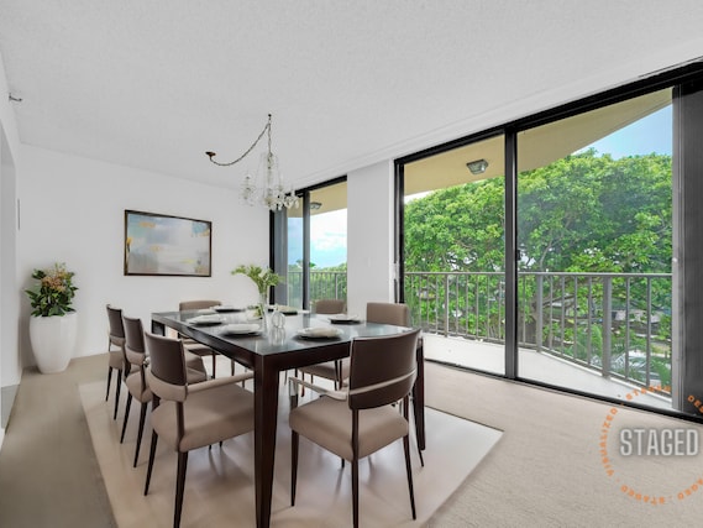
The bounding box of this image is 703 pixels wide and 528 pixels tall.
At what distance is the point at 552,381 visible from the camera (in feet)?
9.85

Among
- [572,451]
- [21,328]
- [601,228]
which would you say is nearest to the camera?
[572,451]

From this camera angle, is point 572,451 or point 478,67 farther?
point 478,67

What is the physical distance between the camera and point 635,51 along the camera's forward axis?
214 centimetres

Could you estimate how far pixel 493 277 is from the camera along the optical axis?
4347 millimetres

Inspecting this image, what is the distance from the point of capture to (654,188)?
249 cm

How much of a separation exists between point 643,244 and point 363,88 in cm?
252

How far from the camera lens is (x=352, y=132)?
3388 mm

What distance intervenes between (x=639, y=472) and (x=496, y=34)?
2.62 m

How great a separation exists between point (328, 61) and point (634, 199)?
102 inches

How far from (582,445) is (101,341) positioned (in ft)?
16.7

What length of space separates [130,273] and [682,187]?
578cm

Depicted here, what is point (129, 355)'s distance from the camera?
6.31 feet

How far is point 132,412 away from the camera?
7.86 feet

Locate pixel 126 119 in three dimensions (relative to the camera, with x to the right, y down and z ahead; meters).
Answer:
(-2.13, -1.37, 3.02)

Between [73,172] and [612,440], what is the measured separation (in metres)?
5.86

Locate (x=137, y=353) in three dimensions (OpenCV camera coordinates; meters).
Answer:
(-1.21, 0.50, 1.80)

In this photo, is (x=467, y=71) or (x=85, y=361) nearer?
(x=467, y=71)

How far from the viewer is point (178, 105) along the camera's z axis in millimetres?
2782

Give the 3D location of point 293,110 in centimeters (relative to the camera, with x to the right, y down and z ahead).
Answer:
(-52, -138, 289)

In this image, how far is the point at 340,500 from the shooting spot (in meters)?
1.52

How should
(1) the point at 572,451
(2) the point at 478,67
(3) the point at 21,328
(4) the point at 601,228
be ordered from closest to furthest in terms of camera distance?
(1) the point at 572,451, (2) the point at 478,67, (4) the point at 601,228, (3) the point at 21,328
